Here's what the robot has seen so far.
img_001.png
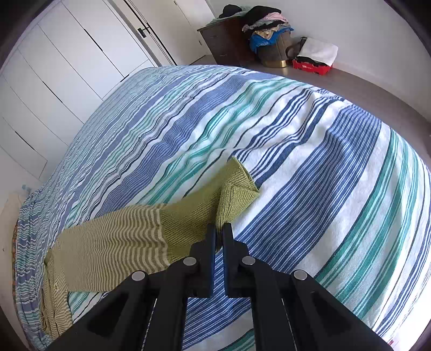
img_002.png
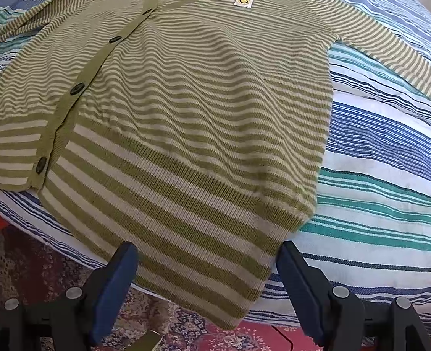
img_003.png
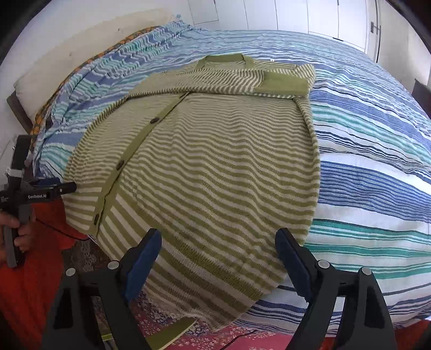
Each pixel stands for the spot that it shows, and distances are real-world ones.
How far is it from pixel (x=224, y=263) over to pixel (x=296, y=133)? About 0.151 m.
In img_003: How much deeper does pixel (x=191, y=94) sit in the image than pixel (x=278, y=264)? About 0.185 m.
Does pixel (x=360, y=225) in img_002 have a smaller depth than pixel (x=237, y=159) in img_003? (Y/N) Y.
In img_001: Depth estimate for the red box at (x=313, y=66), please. About 0.865 m.
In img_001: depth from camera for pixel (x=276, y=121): About 0.167 m.
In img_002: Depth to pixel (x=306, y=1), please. About 0.276 m.
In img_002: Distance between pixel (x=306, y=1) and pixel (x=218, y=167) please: About 0.339 m.
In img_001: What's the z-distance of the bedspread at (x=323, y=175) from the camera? About 0.115 m.
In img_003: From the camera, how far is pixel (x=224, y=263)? About 0.104 m.
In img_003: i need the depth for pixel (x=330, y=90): About 0.236 m.
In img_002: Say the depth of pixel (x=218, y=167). About 0.134 m.
